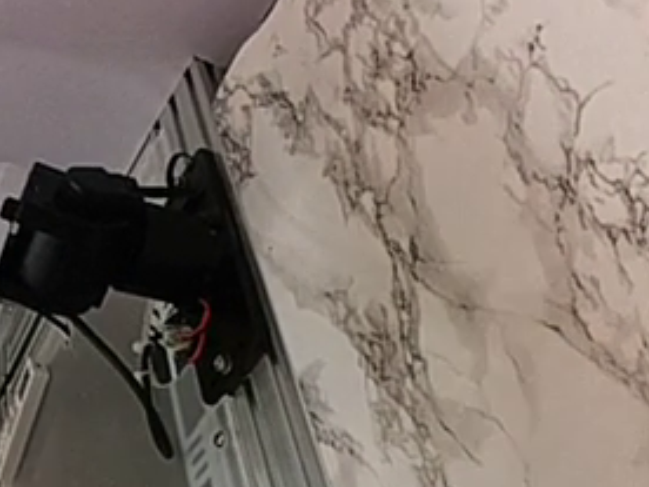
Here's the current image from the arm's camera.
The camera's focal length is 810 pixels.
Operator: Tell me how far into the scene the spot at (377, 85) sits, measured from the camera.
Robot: 45.4 cm
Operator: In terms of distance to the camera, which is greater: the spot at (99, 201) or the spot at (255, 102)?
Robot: the spot at (255, 102)
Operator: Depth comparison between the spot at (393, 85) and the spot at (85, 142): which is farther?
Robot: the spot at (85, 142)
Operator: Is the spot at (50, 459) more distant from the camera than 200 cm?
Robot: no
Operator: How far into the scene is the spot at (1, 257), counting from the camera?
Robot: 44.4 cm
